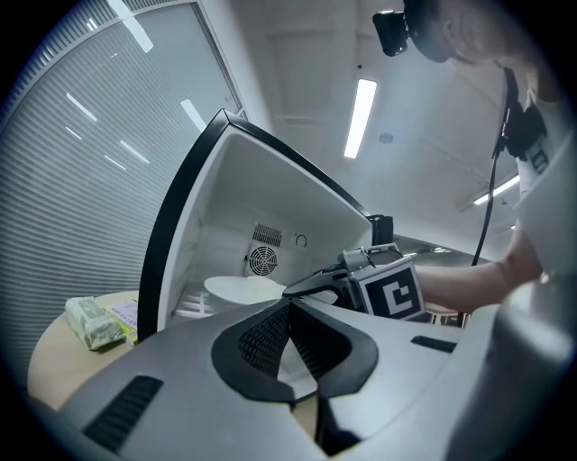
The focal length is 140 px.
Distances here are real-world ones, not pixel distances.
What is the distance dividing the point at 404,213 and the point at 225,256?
3.674 meters

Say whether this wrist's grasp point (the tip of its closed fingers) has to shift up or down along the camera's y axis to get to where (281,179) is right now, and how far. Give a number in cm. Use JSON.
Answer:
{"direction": "up", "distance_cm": 14.5}

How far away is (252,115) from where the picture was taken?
4.299 ft

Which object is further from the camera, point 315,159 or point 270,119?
point 315,159

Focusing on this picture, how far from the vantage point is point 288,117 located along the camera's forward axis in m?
1.890

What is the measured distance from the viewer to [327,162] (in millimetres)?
2705

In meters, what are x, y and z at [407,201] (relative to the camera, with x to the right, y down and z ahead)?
(2.763, -0.732, 2.536)

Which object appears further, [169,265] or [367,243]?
[367,243]

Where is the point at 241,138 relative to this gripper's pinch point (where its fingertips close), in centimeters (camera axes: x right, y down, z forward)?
(-7.0, -17.8, 4.3)

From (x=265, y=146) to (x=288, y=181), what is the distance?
0.075 metres

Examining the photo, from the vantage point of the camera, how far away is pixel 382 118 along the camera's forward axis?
136.1 centimetres

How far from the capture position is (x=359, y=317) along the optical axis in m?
0.071

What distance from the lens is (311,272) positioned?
1.480 feet

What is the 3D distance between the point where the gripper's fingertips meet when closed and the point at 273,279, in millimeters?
301

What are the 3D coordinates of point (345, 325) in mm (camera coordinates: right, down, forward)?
(32, 52, 64)

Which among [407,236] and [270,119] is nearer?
[270,119]

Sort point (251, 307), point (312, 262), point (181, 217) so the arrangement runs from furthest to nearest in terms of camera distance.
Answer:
1. point (312, 262)
2. point (181, 217)
3. point (251, 307)

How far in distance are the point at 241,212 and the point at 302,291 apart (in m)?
0.260

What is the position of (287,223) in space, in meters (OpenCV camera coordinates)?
(-0.005, -0.028, 0.429)

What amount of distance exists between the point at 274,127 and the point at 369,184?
2314mm

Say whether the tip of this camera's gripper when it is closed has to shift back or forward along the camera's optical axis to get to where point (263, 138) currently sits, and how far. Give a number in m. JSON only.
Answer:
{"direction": "forward", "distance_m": 0.058}

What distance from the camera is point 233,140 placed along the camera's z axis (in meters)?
0.152

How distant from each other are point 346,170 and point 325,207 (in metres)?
3.010

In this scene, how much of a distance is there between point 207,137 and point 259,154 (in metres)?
0.072

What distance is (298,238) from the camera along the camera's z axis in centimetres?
45.7

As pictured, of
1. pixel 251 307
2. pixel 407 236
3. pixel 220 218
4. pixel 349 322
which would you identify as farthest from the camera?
pixel 407 236

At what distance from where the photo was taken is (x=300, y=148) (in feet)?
8.244
